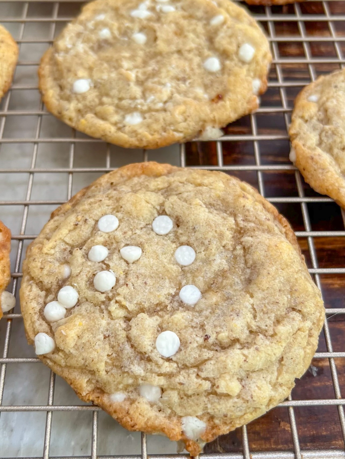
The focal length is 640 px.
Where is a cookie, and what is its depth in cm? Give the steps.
Position in the image: (172, 300)
Opposite edges: (31, 243), (310, 360)
Size in the image = √((310 − 31)² + (360 − 243)²) = 303 px
Physical size ≈ 9.0 cm
Depth = focal length × physical size / size in the image = 640 × 9.0 / 303 = 19.0 cm
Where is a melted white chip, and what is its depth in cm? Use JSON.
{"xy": [167, 343], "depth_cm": 18.4}
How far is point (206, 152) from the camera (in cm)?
24.5
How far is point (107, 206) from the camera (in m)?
0.207
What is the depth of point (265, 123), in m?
0.251
